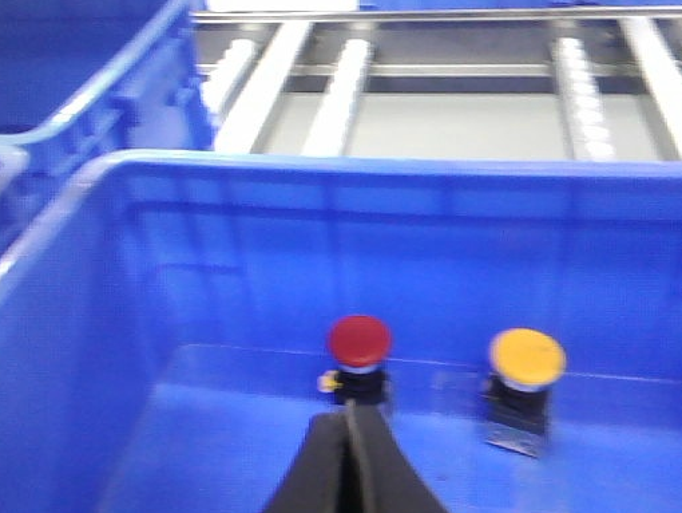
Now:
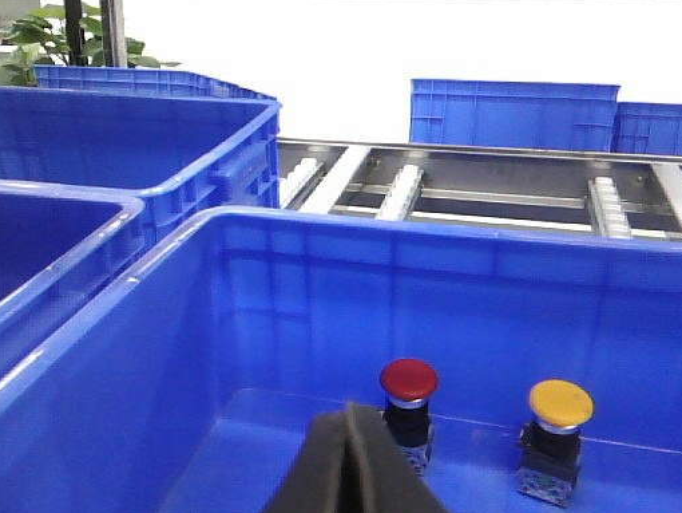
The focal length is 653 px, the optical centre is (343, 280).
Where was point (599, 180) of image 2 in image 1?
[565, 42]
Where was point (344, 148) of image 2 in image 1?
[280, 24]
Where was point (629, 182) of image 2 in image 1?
[597, 41]
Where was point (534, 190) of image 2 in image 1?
[495, 58]
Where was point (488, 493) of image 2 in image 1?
[454, 447]
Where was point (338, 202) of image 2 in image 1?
[281, 91]
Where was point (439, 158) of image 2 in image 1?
[389, 29]
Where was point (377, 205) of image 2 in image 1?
[325, 90]
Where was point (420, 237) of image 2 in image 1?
[357, 177]
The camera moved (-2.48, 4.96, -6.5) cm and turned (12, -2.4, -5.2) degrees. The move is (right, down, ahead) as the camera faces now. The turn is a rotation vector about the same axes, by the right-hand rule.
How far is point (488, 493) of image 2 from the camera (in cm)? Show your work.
Same point in image 1: (454, 447)
Lens distortion: small
Corrected for the turn = (454, 447) rotated by (-12, 2.4, 5.2) degrees = (469, 617)
Disparity in y = 617 - 493 = 124 px
Pixels from centre = 617 - 280 = 337 px
Depth = (focal length * move down - pixels from centre * move ahead) / disparity = (653 * 4.96 - 337 * (-6.5)) / 124 = (3238.88 - (-2190.5)) / 124 = 5429.38 / 124 = 43.8 cm
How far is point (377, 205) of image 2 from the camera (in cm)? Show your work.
Same point in image 1: (325, 90)
Lens distortion: small
Corrected for the turn = (325, 90) rotated by (-12, 2.4, 5.2) degrees = (363, 232)
Disparity in y = 232 - 205 = 27 px
Pixels from centre = 232 - 280 = -48 px
Depth = (focal length * move down - pixels from centre * move ahead) / disparity = (653 * 4.96 - (-48) * (-6.5)) / 27 = (3238.88 - 312) / 27 = 2926.88 / 27 = 108.4 cm
